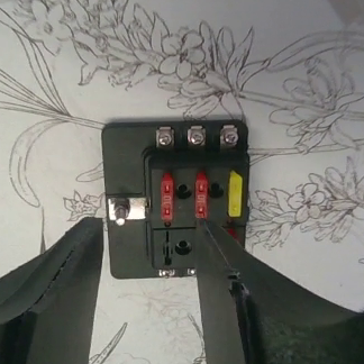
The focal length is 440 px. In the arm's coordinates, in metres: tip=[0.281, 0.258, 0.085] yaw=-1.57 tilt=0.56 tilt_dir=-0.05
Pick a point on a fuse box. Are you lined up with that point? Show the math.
Fuse box: at (176, 199)
Where the gripper would land: (139, 167)
Gap right in the image: about 0.018 m
Gap up in the image: about -0.010 m
Image right, in the arm's axes = (cos(yaw), sin(yaw)) = (cos(-1.57), sin(-1.57)) = (0.001, -1.000)
Image up, in the arm's axes = (-sin(yaw), cos(yaw)) = (1.000, 0.001)
Move = gap right * image right + gap up * image up = 0.018 * (0.001, -1.000) + (-0.010) * (1.000, 0.001) = (-0.010, -0.018) m
Target = tip + move = (0.281, 0.258) + (-0.010, -0.018) = (0.271, 0.240) m
Length of the move = sqrt((-0.010)^2 + (-0.018)^2) = 0.021 m
Lined up (within 0.02 m)? 0.021 >= 0.02, so no
